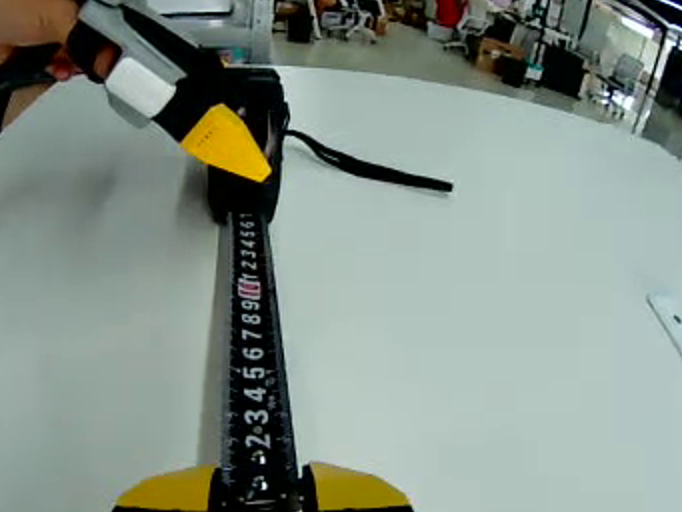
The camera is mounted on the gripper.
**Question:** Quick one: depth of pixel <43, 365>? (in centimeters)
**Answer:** 15.5 cm

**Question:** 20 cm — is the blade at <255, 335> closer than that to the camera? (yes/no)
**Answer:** Yes

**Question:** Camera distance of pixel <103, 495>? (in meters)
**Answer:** 0.121 m

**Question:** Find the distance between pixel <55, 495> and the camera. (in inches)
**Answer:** 4.5 in

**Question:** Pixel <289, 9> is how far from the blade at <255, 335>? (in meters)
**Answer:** 4.191 m

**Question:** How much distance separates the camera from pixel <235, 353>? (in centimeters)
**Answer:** 15.1 cm

